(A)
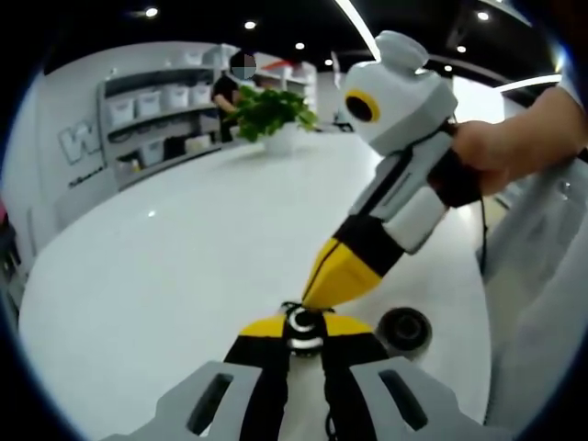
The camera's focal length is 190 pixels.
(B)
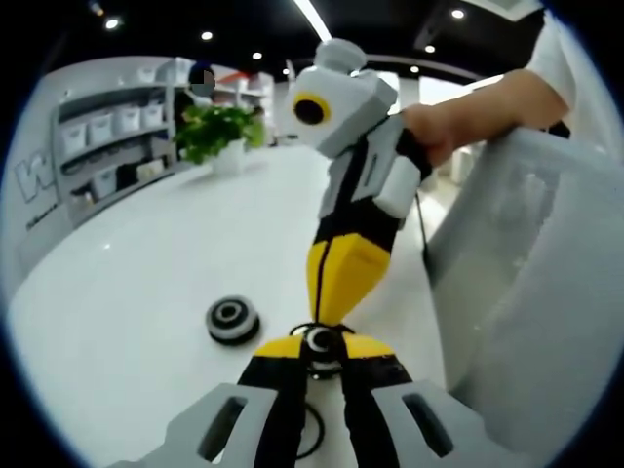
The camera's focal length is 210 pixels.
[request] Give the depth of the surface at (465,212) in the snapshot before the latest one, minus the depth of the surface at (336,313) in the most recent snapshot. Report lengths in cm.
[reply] 16.6 cm.
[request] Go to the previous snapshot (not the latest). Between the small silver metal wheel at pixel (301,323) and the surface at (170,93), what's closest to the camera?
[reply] The small silver metal wheel at pixel (301,323).
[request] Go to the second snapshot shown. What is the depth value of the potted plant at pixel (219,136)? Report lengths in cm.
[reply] 59.9 cm.
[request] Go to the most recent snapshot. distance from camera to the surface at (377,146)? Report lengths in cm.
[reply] 11.5 cm.
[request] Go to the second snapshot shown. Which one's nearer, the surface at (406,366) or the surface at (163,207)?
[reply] The surface at (406,366).
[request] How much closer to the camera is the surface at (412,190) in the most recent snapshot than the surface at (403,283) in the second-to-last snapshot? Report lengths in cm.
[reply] 6.2 cm.
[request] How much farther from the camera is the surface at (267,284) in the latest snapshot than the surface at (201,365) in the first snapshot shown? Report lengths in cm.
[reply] 9.5 cm.
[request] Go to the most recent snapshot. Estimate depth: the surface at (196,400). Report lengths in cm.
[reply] 9.2 cm.
